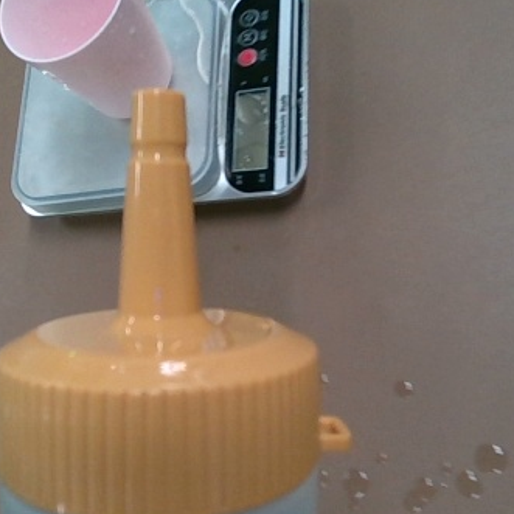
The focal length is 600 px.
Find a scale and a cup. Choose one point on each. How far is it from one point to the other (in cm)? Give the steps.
Scale: pixel (263, 112), depth ≈ 37.0 cm
Cup: pixel (76, 17), depth ≈ 34.5 cm
Gap in the image plane ≈ 11.9 cm
Depth gap = 37.0 - 34.5 = 2.5 cm
Straight-line distance = √(gap in the image plane² + depth gap²) = √(11.9² + 2.5²) = 12.2 cm
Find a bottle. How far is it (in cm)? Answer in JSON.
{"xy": [154, 423], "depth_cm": 7.6}
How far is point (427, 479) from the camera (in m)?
0.313
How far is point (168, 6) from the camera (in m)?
0.393
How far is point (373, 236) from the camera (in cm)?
35.1
